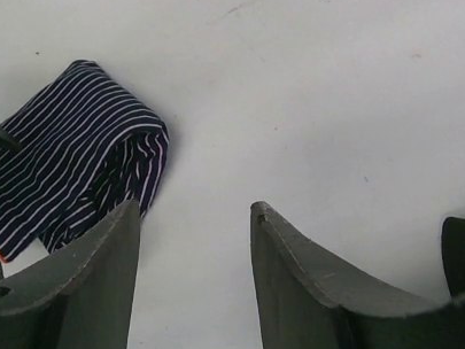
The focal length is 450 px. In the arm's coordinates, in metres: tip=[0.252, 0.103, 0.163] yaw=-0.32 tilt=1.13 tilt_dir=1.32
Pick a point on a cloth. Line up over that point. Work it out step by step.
Cloth: pixel (95, 146)
Where the gripper would land: (232, 241)
Offset right in the image ≈ -0.081 m
Offset up in the image ≈ 0.058 m
Image right, in the arm's axes = (cos(yaw), sin(yaw)) = (cos(-0.32), sin(-0.32)) = (0.949, -0.315)
Image up, in the arm's axes = (-sin(yaw), cos(yaw)) = (0.315, 0.949)
Move = offset right × image right + offset up × image up = -0.081 × (0.949, -0.315) + 0.058 × (0.315, 0.949) = (-0.059, 0.081) m
New position = tip + move = (0.252, 0.103) + (-0.059, 0.081) = (0.193, 0.184) m
Distance to move = √((-0.059)² + 0.081²) = 0.100 m
Lined up before the move (within 0.02 m)? 0.100 ≥ 0.02, so no
